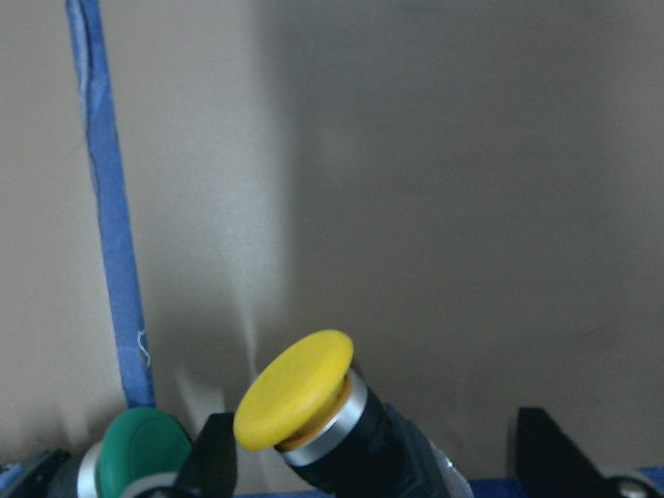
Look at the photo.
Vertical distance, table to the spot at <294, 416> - 38 mm.
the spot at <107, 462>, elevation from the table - 31 mm.
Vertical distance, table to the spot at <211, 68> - 0 mm.
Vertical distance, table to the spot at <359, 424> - 34 mm.
